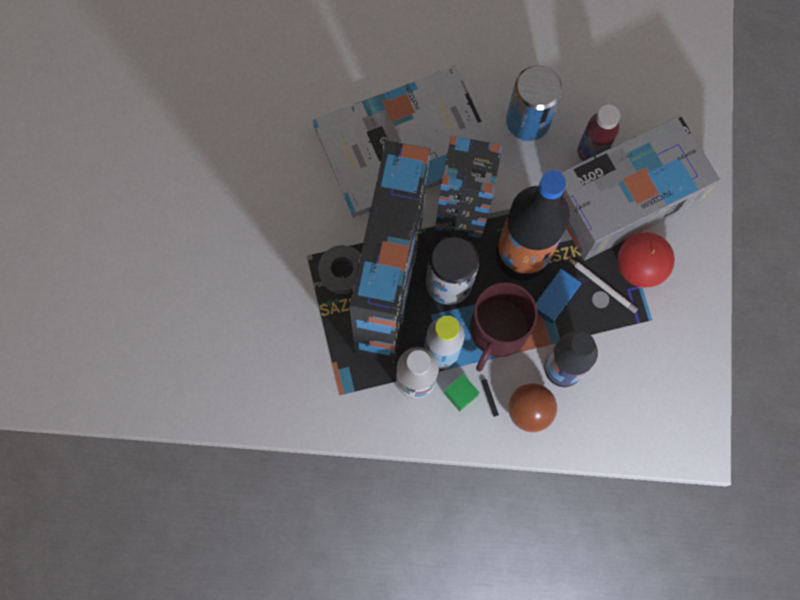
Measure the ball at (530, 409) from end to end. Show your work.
True size ~ 6.5 cm
Endpoints: (515, 425), (549, 390)
Apparent size = sqrt((549 - 515)**2 + (425 - 390)**2) = 49 px
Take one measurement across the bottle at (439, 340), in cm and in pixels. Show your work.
True size ~ 4.7 cm
Endpoints: (426, 336), (460, 347)
Apparent size = sqrt((460 - 426)**2 + (347 - 336)**2) = 36 px
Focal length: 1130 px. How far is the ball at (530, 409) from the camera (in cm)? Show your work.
Distance = focal length * true size / apparent size = 1130 * 6.5 / 49 = 149.9 cm
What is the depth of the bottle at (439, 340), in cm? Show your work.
Distance = focal length * true size / apparent size = 1130 * 4.7 / 36 = 147.5 cm
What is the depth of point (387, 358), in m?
1.555
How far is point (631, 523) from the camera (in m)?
2.234
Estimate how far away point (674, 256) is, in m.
1.565
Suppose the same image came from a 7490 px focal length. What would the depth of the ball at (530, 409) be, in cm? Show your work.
Distance = focal length * true size / apparent size = 7490 * 6.5 / 49 = 993.6 cm
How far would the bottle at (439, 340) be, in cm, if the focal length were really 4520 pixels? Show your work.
Distance = focal length * true size / apparent size = 4520 * 4.7 / 36 = 590.1 cm
